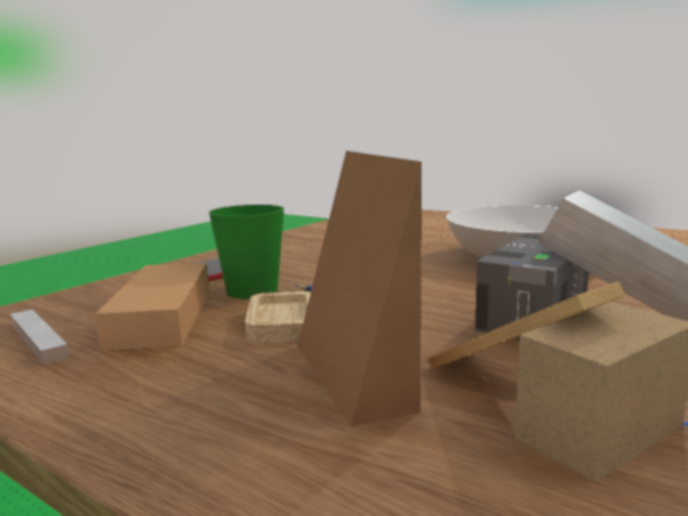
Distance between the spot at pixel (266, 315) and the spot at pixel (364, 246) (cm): 18.3
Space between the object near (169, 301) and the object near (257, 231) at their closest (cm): 1.5
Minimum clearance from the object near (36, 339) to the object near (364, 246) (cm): 18.6
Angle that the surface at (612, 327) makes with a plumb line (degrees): 90
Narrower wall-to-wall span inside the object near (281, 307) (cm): 4.7
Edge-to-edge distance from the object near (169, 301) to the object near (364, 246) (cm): 9.8
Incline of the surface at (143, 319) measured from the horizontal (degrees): 89
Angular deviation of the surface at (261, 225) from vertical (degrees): 8
